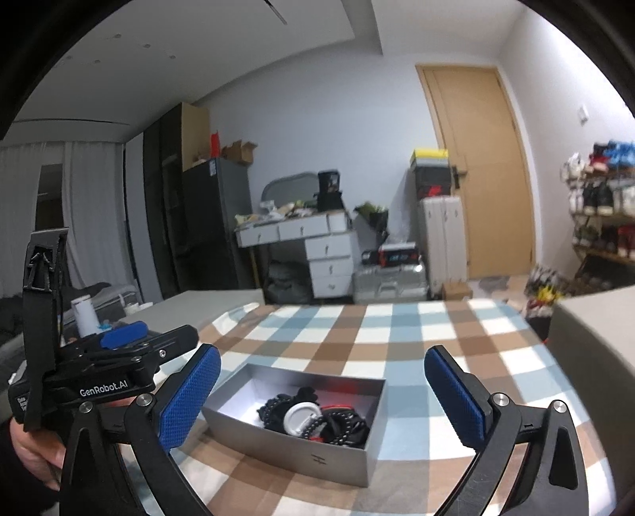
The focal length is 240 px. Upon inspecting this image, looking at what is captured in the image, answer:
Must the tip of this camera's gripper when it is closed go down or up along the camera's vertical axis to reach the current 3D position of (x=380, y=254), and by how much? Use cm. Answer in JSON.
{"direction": "up", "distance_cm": 16.8}

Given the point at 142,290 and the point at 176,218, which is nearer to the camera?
the point at 176,218

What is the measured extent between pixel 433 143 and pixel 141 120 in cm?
321.2

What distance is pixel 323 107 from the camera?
1.939m

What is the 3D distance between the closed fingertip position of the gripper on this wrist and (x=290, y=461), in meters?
0.149

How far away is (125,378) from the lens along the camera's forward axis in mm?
92

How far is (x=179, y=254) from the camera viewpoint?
7.558 feet

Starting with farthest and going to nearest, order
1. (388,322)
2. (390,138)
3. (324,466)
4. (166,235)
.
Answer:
1. (166,235)
2. (390,138)
3. (388,322)
4. (324,466)

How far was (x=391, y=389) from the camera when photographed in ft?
0.961

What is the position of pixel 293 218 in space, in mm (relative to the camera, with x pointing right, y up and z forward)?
(-232, 438, 1834)

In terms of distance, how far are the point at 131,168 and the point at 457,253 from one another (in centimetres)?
369.9

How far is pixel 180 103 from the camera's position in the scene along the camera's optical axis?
1.839 metres

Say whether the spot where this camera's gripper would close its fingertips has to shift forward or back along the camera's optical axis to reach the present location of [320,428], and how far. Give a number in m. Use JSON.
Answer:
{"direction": "forward", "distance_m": 0.089}

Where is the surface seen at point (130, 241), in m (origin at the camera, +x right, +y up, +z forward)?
(-2.522, 0.450, 2.436)

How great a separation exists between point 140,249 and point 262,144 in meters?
1.969

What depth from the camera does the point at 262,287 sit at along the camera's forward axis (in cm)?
219.3

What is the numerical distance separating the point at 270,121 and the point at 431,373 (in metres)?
2.654

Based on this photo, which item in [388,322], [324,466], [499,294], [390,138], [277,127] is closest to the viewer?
[324,466]

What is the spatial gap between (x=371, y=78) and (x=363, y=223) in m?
1.471

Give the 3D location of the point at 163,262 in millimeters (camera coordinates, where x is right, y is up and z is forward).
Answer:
(-1866, 152, 2405)

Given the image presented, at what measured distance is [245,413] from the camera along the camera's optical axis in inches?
10.80

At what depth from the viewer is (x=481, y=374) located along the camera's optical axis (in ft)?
0.883

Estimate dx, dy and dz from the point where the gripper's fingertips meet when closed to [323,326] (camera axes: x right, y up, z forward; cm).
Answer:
(-0.1, -7.7, 41.5)

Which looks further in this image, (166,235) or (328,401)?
(166,235)

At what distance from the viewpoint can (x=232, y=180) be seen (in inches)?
80.71

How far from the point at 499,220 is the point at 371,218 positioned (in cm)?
122.5
